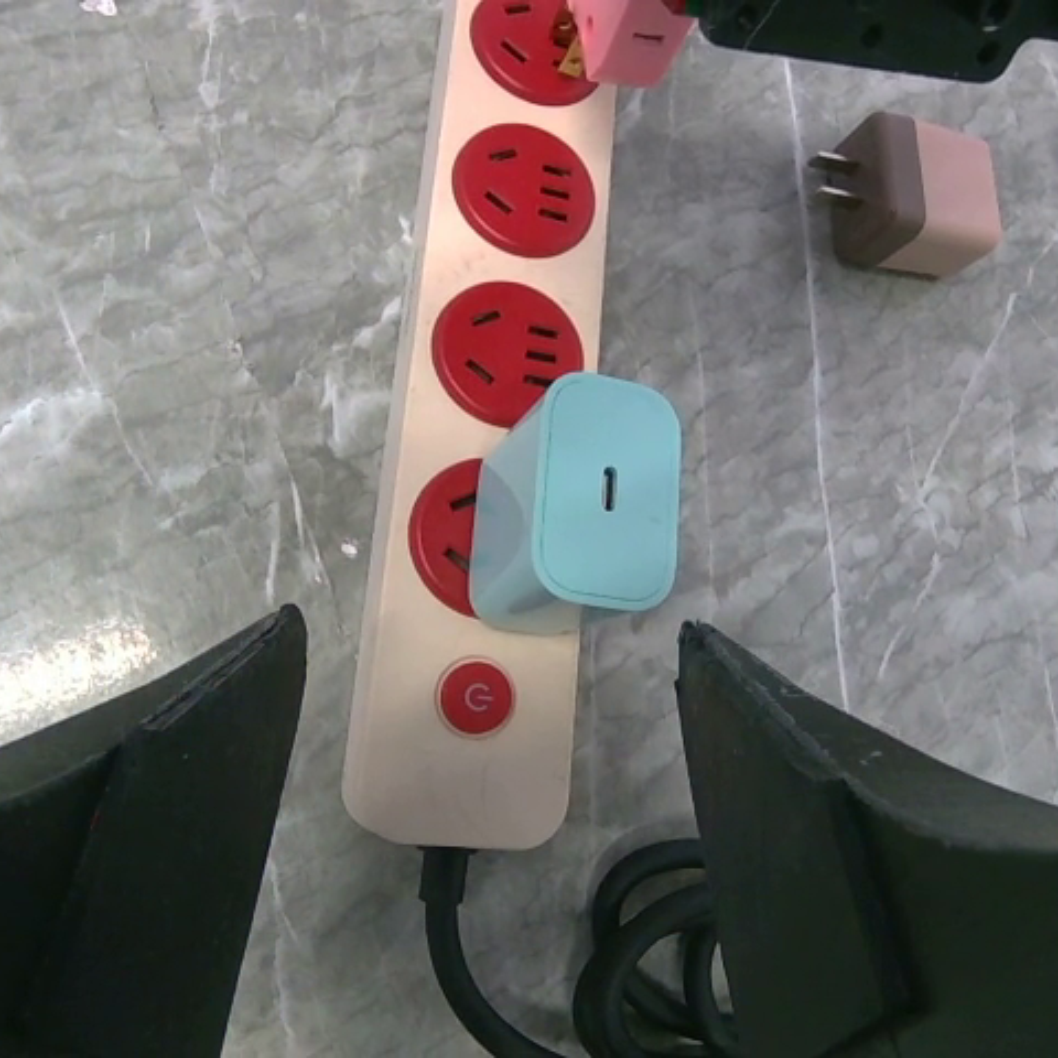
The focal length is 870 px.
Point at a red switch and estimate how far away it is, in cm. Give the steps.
Position in the image: (474, 688)
Edge pixels: (474, 660), (474, 737)
Size in the image = 737 - 660 = 77 px
True size ≈ 1.6 cm
Distance from the camera = focal length × true size / size in the image = 870 × 1.6 / 77 = 18.1 cm
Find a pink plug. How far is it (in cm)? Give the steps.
Position in the image: (631, 38)
Edge pixels: (583, 42), (682, 42)
Size in the image = 682 - 583 = 99 px
True size ≈ 2.2 cm
Distance from the camera = focal length × true size / size in the image = 870 × 2.2 / 99 = 19.3 cm
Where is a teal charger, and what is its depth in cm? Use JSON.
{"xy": [578, 486], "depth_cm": 15.0}
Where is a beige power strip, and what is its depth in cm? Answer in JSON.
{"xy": [426, 783], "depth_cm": 18.1}
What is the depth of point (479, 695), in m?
0.183
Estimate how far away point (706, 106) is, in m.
0.275
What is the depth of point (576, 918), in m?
0.210
